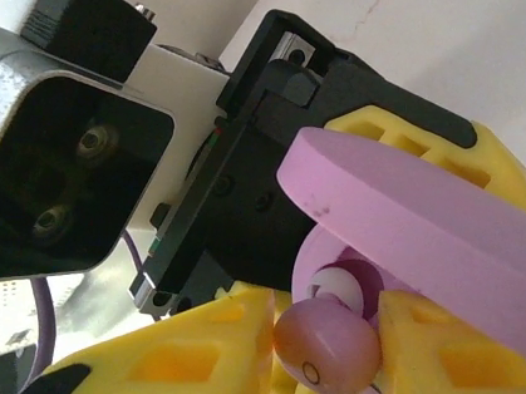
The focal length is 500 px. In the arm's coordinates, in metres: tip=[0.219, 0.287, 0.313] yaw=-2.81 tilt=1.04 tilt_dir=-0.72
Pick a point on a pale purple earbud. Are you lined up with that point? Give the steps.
Pale purple earbud: pixel (327, 343)
Where the gripper would land if lowered vertically: (328, 311)
Offset right in the image ~ 0.007 m
Offset up in the image ~ -0.005 m
Image right, in the arm's axes = (cos(yaw), sin(yaw)) = (cos(-2.81), sin(-2.81)) = (-0.946, -0.326)
Image up, in the arm's axes = (-sin(yaw), cos(yaw)) = (0.326, -0.946)
Move = offset right * image right + offset up * image up = 0.007 * (-0.946, -0.326) + (-0.005) * (0.326, -0.946) = (-0.008, 0.002) m
Goal = tip + move = (0.219, 0.287) + (-0.008, 0.002) = (0.211, 0.289) m
Distance to move = sqrt((-0.008)**2 + 0.002**2) = 0.008 m
Lined up (within 0.02 m)? 0.008 < 0.02, so yes
